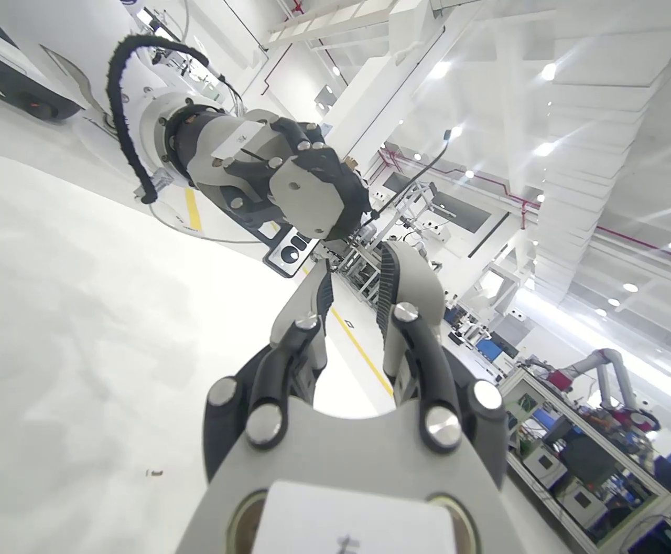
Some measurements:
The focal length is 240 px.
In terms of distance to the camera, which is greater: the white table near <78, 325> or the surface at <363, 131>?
surface at <363, 131>
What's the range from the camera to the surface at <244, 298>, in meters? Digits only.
0.48
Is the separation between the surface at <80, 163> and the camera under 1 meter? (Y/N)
N
